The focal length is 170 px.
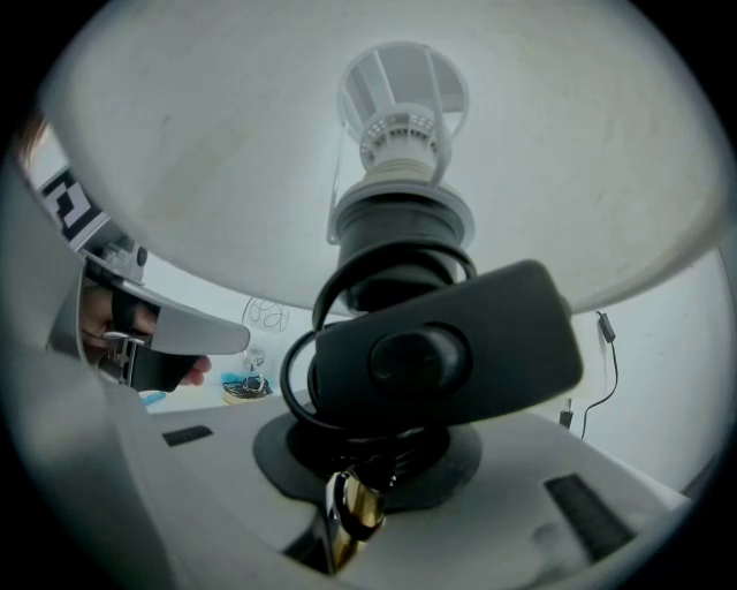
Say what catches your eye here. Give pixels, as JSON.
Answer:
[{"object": "switch", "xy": [443, 353]}]

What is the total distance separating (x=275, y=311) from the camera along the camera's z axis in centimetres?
49.0

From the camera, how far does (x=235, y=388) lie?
0.453m
